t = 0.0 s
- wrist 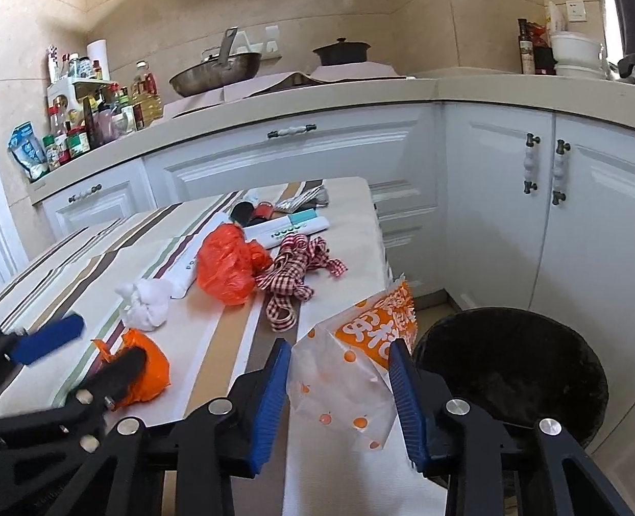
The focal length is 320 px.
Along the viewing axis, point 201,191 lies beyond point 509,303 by 10.3 cm.
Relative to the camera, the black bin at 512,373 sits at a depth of 40.5 cm.
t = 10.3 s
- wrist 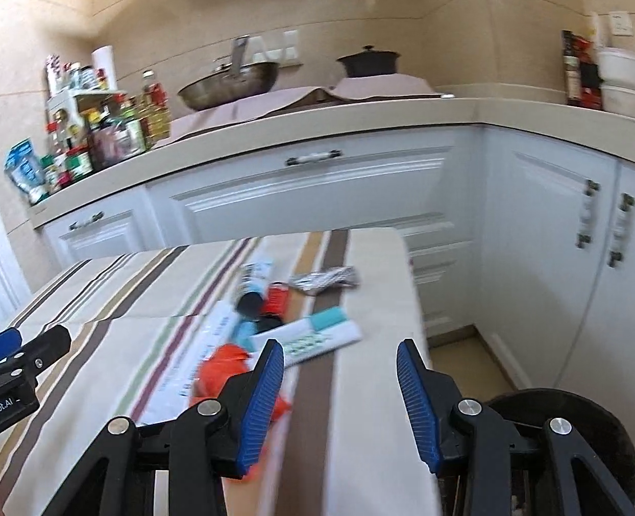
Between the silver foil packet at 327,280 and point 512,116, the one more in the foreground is the silver foil packet at 327,280.
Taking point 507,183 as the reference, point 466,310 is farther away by 28.1 cm.
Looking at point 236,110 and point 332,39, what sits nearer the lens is point 236,110.
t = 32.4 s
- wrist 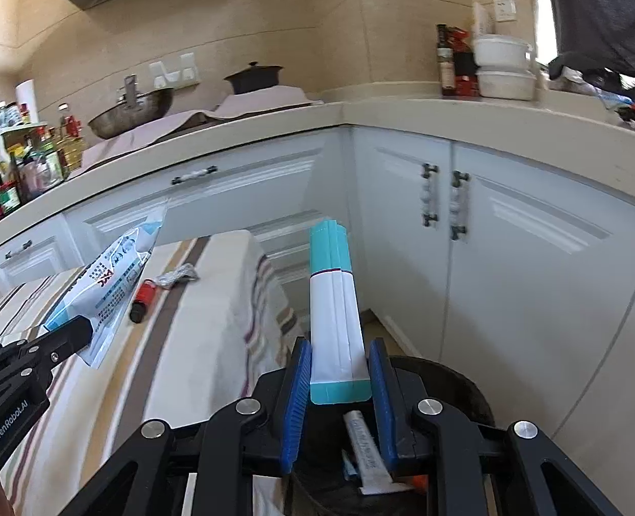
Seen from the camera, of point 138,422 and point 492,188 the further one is point 492,188.
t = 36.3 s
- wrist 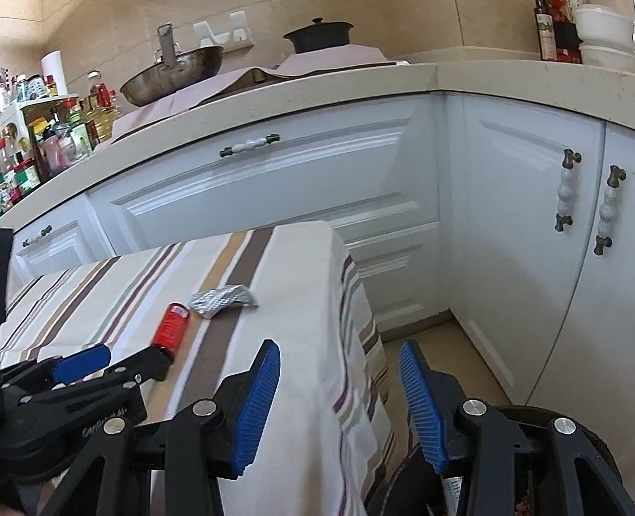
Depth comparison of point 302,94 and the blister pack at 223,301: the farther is point 302,94.
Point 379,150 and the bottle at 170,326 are 53.5 cm apart.
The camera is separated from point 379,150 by 61.9 cm.
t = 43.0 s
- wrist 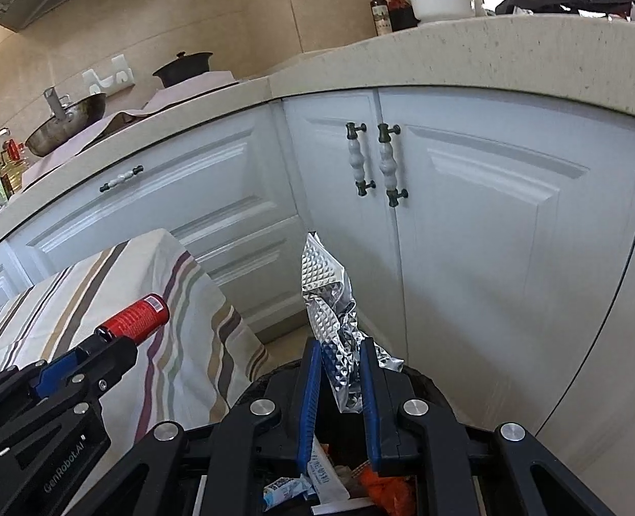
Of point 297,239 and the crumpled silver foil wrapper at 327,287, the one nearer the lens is the crumpled silver foil wrapper at 327,287.
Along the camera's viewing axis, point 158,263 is 38.4 cm out.
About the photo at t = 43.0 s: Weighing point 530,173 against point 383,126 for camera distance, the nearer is point 530,173.
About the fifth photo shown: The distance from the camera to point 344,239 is 71.1 cm.
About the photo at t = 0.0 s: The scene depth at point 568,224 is 42.6 cm.
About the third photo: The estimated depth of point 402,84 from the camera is 81.6 cm.
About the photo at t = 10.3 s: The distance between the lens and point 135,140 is 72.1 cm.
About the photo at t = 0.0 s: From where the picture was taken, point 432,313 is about 102.8 cm away.
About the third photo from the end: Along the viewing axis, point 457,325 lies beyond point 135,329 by 25.2 cm.
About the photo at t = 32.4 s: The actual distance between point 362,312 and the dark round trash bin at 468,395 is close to 72.7 cm.
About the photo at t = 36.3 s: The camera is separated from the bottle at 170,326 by 23.4 cm.
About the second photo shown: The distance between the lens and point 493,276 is 74.6 cm.
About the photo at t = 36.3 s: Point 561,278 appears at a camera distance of 38.0 cm.
